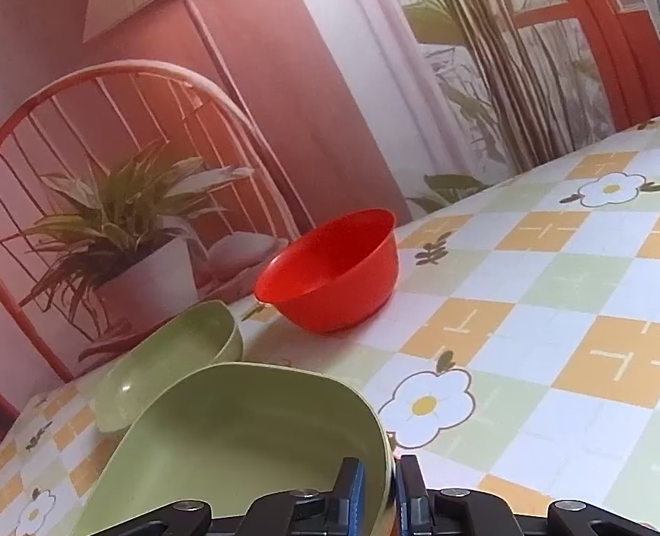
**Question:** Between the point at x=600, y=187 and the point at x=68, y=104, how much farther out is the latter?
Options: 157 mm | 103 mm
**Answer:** 157 mm

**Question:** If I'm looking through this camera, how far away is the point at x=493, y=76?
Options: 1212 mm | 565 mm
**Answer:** 565 mm

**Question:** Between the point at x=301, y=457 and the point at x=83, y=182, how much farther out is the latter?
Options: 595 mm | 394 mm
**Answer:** 394 mm

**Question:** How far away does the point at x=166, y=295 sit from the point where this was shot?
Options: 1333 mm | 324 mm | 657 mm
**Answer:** 657 mm

